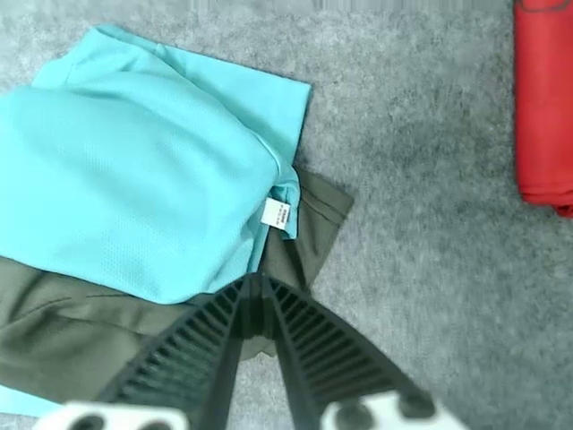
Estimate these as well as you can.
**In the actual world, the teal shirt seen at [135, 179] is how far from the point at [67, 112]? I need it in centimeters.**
4.1cm

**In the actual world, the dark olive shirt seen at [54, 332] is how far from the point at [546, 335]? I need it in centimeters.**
24.3cm

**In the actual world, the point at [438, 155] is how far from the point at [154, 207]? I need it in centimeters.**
14.8cm

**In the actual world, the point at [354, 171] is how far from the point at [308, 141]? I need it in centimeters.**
3.1cm

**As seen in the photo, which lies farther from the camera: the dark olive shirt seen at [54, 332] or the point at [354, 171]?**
the point at [354, 171]

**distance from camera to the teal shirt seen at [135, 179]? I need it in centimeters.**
18.1cm

